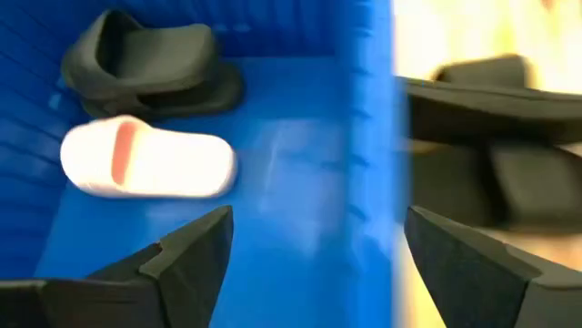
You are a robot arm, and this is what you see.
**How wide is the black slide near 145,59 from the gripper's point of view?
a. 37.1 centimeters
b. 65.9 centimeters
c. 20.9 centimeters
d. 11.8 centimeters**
d.

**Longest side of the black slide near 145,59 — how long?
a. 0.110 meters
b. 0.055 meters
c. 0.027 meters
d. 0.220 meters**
d.

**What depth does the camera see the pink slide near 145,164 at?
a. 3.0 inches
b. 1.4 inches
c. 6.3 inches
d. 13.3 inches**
d.

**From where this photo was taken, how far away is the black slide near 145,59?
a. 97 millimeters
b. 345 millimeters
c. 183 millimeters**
b.

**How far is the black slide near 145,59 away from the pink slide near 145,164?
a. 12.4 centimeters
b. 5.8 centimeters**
a.

